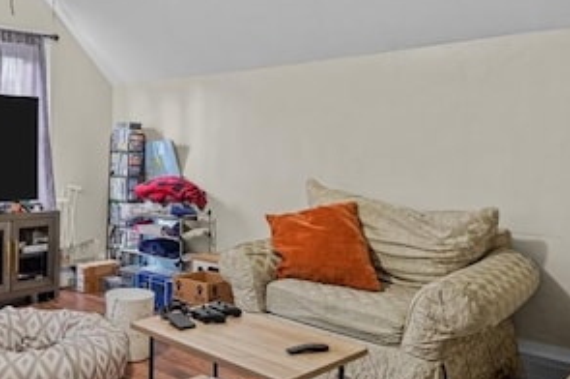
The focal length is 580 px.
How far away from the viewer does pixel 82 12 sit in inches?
183

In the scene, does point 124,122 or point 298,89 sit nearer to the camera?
point 298,89

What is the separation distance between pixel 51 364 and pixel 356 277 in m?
1.60

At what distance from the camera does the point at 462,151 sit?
11.9ft

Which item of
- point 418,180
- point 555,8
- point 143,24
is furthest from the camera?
point 143,24

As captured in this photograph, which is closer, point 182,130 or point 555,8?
point 555,8

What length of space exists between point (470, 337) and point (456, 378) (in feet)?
0.70

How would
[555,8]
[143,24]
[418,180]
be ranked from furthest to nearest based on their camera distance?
1. [143,24]
2. [418,180]
3. [555,8]

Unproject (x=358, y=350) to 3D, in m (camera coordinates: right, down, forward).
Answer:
(0.25, 0.60, 2.39)

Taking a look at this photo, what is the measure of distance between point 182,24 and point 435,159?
2.06 meters

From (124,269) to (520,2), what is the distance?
10.8 feet

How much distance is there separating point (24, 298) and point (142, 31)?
2308mm

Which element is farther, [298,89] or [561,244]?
[298,89]

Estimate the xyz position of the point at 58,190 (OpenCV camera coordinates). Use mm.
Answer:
(-1979, 17, 4826)

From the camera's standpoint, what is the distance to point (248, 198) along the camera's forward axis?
4.56 meters

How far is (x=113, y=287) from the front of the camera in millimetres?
4590

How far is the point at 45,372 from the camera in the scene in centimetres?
246

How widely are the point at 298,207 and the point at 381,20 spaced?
141 cm

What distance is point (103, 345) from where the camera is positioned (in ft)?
9.08

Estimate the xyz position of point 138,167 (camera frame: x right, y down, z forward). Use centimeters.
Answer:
(-129, -19, 495)

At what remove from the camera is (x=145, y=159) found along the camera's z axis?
5.03 meters

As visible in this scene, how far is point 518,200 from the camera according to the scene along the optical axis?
3.48 m

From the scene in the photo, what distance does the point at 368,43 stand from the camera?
12.7ft
